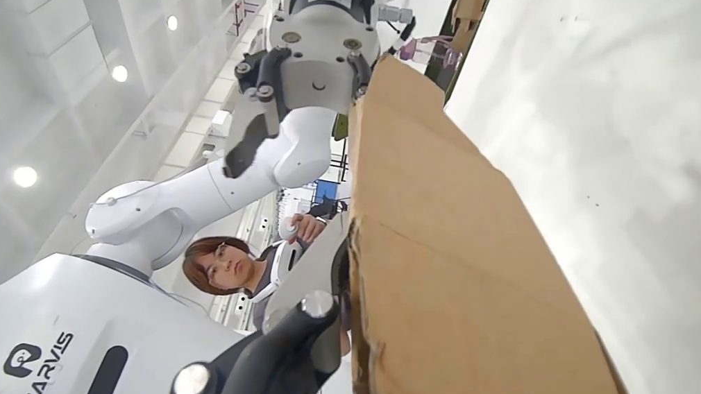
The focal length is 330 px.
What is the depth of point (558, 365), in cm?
7.3
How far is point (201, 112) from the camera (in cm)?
576.4
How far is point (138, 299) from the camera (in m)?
0.41
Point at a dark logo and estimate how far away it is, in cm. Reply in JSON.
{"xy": [26, 353], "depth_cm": 30.9}
